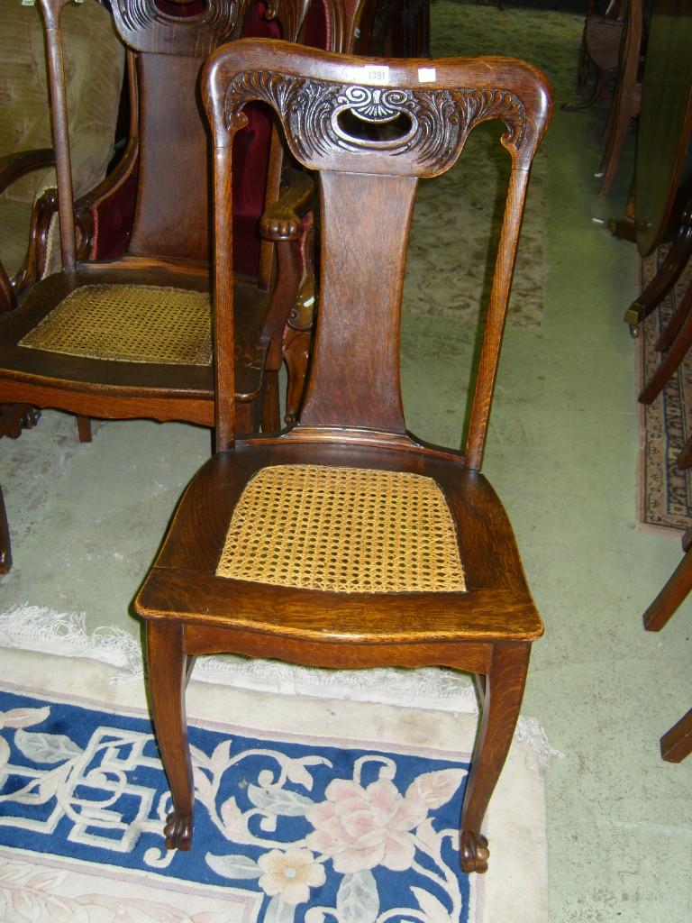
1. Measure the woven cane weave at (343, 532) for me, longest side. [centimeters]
28 cm.
